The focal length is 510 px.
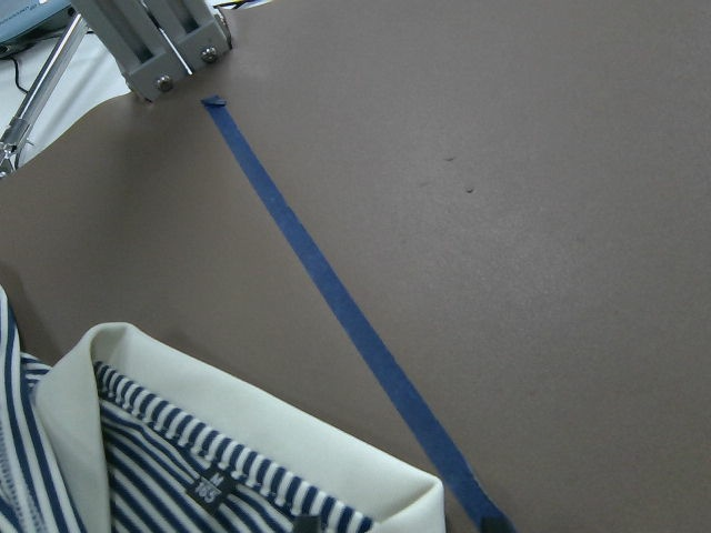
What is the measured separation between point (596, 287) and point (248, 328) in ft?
0.463

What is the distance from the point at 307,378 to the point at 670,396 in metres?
0.127

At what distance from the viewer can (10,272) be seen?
28.8cm

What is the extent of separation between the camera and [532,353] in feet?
0.603

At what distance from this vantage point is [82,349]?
0.715 ft

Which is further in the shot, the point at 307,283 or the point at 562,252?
the point at 307,283

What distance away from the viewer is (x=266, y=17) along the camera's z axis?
13.35 inches

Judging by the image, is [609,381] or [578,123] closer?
[609,381]

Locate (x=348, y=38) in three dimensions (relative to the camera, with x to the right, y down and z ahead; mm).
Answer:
(-5, -135, 306)

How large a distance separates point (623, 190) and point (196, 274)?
0.192m

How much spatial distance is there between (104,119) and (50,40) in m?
0.440

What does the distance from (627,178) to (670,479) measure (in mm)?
114

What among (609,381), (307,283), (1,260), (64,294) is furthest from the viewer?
(1,260)

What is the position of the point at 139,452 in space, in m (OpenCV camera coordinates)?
(-0.084, 0.073, 0.199)

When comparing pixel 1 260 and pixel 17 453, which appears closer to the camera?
pixel 17 453

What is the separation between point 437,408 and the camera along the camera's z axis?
0.184m

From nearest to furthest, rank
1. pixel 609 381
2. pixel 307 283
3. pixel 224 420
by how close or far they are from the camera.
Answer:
1. pixel 609 381
2. pixel 224 420
3. pixel 307 283

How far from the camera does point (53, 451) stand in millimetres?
201

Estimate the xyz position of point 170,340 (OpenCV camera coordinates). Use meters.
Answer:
(-0.084, 0.034, 0.233)

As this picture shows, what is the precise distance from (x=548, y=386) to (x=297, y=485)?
93 millimetres

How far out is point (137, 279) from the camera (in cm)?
25.8

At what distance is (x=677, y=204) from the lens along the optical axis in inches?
7.71

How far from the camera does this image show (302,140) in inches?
10.77
